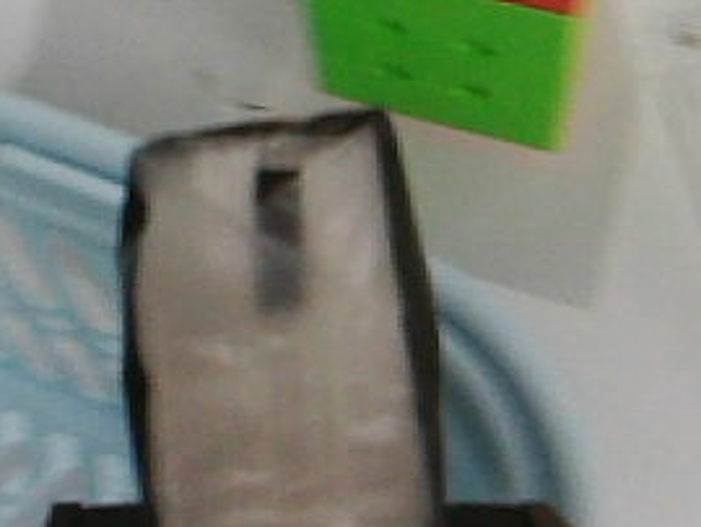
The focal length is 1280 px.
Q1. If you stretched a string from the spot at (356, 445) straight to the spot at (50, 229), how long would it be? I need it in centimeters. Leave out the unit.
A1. 20.9

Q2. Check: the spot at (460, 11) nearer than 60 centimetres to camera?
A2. yes

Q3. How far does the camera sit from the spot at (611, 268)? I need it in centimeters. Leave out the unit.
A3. 45.1

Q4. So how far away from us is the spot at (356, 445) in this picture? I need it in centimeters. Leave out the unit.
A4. 9.0

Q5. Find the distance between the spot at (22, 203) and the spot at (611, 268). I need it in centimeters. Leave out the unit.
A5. 23.7

